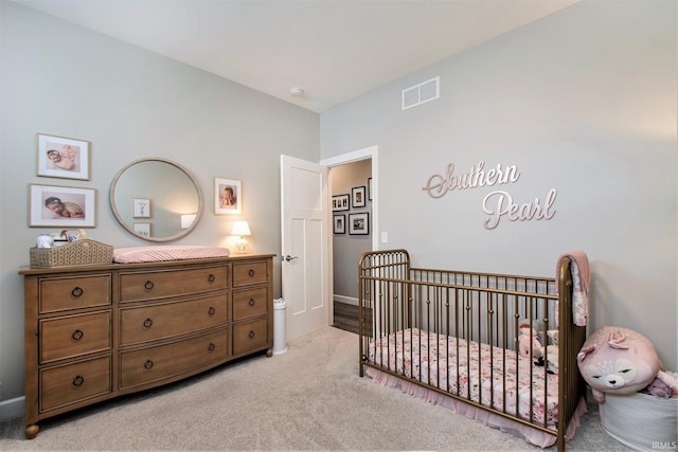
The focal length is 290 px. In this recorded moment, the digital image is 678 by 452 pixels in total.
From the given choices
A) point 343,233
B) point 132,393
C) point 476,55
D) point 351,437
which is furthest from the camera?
point 343,233

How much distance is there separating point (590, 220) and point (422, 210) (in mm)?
1201

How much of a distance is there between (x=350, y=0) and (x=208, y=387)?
2826 millimetres

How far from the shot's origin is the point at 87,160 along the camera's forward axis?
210 cm

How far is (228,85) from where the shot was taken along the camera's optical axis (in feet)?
9.41

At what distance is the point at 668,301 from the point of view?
5.40 ft

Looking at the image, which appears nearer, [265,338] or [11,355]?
[11,355]

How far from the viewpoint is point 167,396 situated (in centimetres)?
202

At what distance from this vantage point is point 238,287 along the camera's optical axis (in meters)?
2.49

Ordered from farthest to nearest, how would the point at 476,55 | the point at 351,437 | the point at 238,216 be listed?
the point at 238,216 > the point at 476,55 > the point at 351,437

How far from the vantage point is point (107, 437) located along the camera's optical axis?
1.61 m

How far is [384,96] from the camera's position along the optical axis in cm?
301

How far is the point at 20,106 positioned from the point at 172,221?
3.73ft

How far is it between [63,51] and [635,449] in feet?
13.6

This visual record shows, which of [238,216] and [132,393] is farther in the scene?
[238,216]

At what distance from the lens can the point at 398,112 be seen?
9.50 feet

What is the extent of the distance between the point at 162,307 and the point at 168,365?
0.42 metres

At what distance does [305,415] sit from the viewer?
1791 millimetres

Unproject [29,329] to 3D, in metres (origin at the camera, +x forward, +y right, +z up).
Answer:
(1.59, -1.68, -0.56)

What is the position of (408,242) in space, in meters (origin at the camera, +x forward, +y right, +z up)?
(2.83, 0.67, -0.16)

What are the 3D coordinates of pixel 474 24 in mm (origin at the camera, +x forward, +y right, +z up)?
(2117, 975, 1453)

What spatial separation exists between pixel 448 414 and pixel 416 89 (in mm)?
2619
